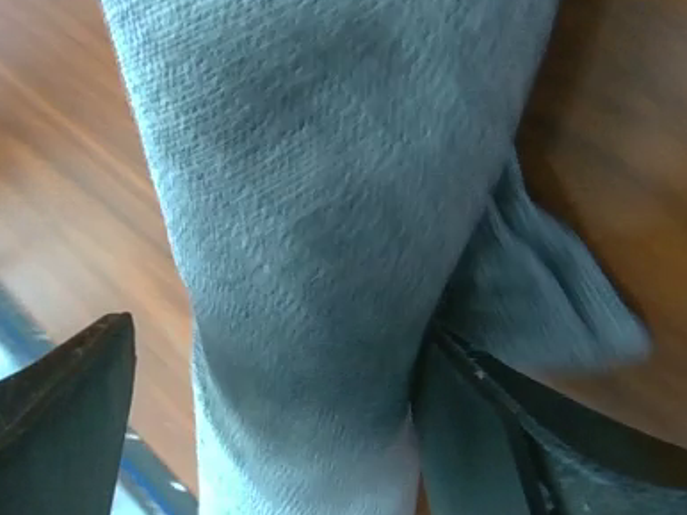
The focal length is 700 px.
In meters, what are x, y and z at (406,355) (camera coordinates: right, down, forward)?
(0.011, 0.018, 0.131)

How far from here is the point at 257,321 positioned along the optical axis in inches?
4.68

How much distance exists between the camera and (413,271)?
0.367 feet

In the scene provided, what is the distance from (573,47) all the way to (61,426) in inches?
3.57

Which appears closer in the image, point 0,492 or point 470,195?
point 0,492

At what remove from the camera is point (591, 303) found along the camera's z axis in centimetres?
12.4

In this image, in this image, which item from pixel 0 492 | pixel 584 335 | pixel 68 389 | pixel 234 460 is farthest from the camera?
pixel 234 460

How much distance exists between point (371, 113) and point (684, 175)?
0.045 m

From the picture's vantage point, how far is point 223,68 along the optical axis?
8.9cm

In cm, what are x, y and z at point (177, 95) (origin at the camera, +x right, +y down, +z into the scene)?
(-2.3, -2.2, 9.4)

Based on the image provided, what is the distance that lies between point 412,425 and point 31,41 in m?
0.171

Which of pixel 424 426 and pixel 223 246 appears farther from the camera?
pixel 424 426

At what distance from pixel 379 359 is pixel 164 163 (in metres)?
0.052

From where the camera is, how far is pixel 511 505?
8.8 cm

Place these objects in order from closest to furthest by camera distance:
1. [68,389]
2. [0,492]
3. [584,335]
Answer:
[0,492], [68,389], [584,335]

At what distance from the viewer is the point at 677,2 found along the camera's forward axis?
3.53 inches

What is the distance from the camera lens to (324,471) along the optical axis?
150 millimetres

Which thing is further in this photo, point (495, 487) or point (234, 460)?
point (234, 460)

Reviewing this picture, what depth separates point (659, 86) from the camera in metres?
0.097

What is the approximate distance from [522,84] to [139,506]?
487mm

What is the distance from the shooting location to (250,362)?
0.128 m

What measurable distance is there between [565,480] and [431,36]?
2.07 inches

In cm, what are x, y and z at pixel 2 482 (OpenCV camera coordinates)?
(-3.9, 2.6, 7.6)
